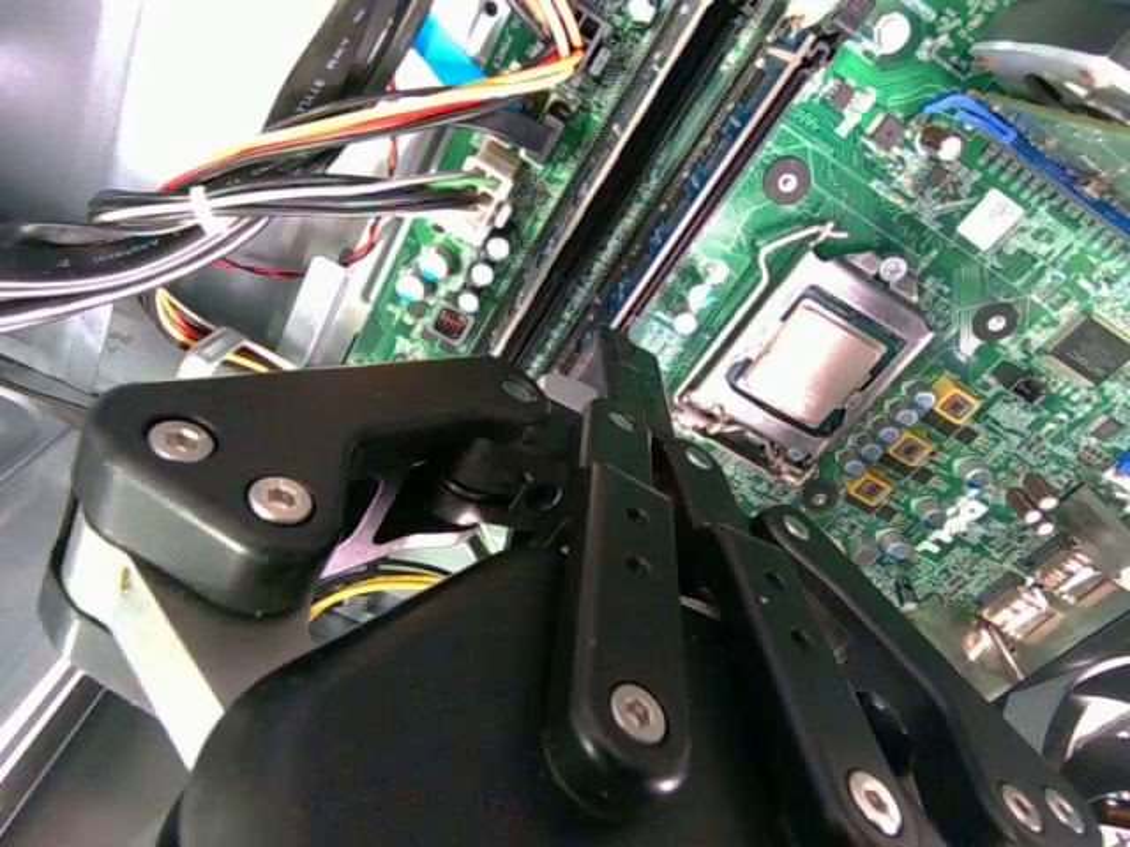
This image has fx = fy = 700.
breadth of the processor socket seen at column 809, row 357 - 2.6 inches.
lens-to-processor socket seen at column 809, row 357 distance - 7.9 inches.
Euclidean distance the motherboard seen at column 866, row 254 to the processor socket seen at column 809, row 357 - 1.2 inches.
